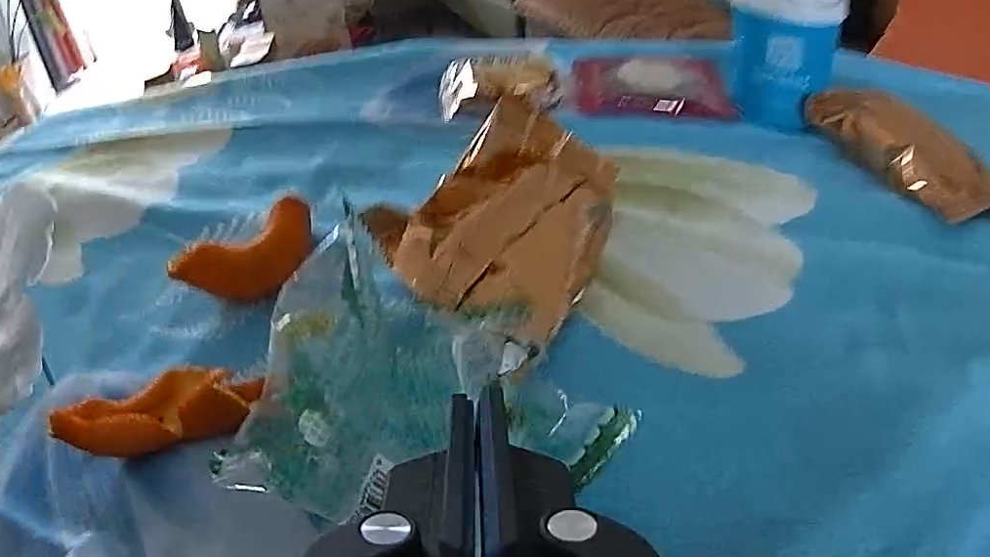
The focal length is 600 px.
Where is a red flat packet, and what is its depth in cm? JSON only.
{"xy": [651, 86], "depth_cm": 29.7}
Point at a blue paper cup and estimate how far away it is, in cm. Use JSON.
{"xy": [788, 47], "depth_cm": 23.8}
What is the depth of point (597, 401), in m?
0.164
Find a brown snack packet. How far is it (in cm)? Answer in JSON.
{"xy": [905, 154], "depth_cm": 21.3}
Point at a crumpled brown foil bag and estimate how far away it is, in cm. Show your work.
Location: (515, 223)
Endpoints: (444, 177), (588, 283)
Size in pixels = √((588 − 444)² + (283 − 177)²) = 179 px
Physical size ≈ 6.1 cm
Distance from the camera = focal length × physical size / size in pixels = 600 × 6.1 / 179 = 20.4 cm
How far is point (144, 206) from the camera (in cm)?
26.9
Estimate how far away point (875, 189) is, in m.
0.218
